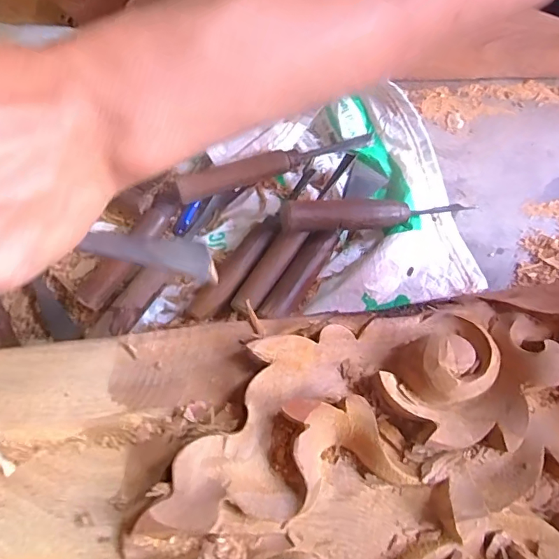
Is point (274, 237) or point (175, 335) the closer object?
point (175, 335)

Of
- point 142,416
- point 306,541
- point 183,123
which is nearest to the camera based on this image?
point 183,123

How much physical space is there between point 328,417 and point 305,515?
0.05 metres

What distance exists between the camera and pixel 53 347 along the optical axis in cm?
32.5

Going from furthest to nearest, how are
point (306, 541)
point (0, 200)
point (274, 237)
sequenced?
1. point (274, 237)
2. point (306, 541)
3. point (0, 200)

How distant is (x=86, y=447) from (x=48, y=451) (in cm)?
2.3

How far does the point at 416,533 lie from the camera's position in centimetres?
27.2

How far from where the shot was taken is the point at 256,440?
0.28 meters

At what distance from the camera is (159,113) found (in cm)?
16.8

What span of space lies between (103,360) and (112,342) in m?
0.01

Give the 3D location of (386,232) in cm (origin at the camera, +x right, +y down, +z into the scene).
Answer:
(10.8, -4.8, 47.5)

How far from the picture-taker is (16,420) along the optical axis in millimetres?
298

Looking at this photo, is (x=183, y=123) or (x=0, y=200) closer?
(x=0, y=200)

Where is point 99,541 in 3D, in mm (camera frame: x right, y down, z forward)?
(-99, 143, 268)

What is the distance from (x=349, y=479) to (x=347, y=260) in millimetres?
240

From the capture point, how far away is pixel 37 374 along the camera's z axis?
31.4cm

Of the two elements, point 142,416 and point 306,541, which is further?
point 142,416

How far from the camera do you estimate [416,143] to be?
1.686 ft

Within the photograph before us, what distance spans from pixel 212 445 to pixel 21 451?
0.12 metres

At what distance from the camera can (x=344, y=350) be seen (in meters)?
0.31

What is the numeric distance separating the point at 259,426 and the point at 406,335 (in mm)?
111

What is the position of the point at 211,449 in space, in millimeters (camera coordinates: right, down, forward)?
(-38, 95, 272)

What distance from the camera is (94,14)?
0.43 metres
